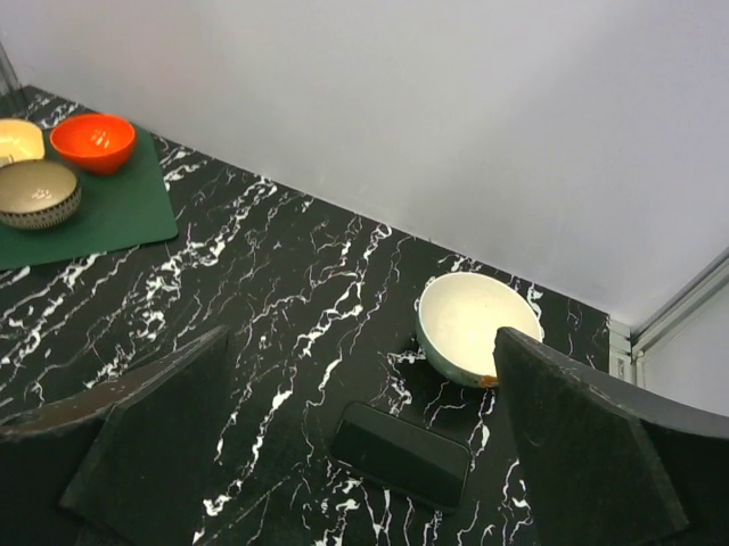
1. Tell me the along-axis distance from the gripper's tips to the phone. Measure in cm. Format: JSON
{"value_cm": 7.8}
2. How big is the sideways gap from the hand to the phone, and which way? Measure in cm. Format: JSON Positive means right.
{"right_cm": 5.1}
